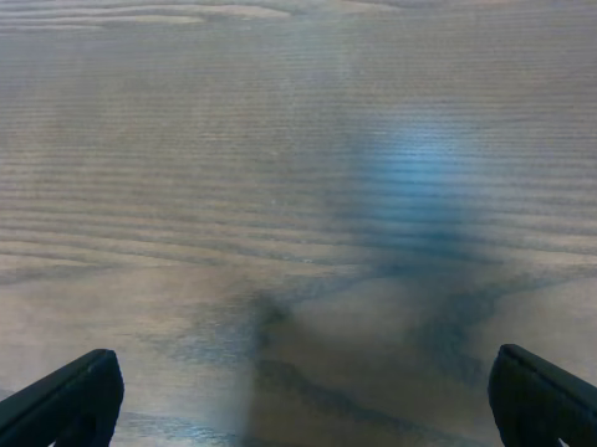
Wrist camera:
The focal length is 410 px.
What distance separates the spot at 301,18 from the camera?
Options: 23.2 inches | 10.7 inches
10.7 inches

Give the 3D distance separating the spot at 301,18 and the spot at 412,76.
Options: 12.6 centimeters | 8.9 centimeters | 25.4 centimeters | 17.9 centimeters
8.9 centimeters

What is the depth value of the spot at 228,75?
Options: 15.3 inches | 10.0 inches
10.0 inches

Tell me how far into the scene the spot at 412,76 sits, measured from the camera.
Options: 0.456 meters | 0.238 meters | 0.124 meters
0.238 meters

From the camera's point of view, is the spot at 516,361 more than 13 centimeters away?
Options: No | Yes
No

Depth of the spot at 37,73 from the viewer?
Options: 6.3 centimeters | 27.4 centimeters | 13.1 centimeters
27.4 centimeters

